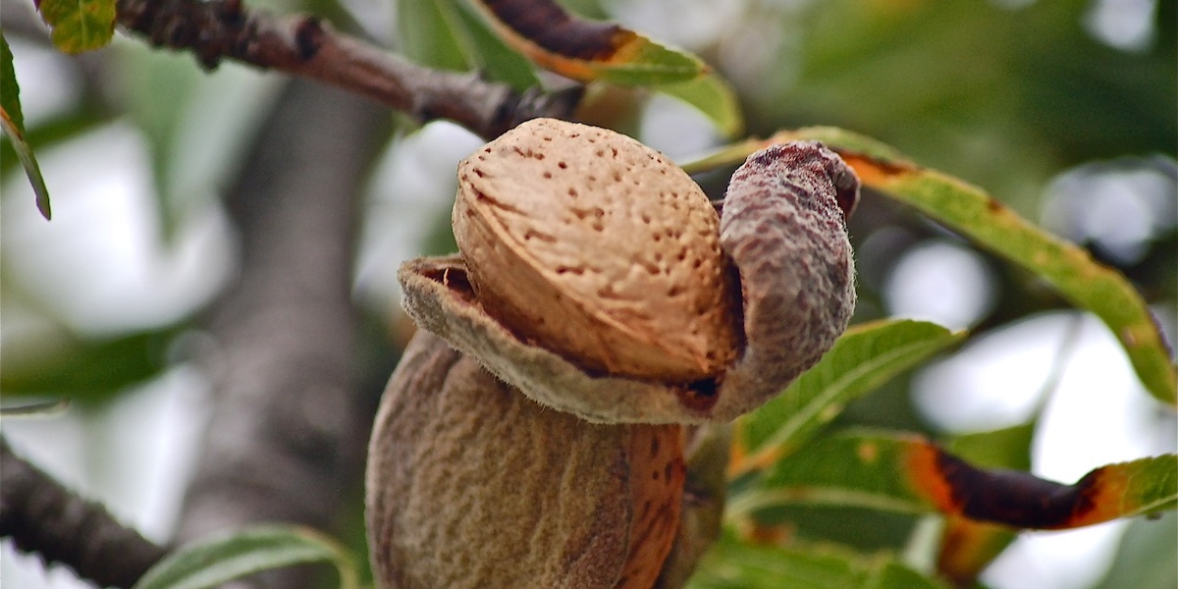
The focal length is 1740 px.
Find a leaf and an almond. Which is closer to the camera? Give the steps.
Leaf: pixel (832, 387), depth: about 19.4 cm
Almond: pixel (599, 253), depth: about 13.7 cm
Comparison: 13.7 < 19.4
Closer to the camera: almond
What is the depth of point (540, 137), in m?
0.146
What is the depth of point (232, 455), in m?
0.261
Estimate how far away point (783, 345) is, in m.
0.135
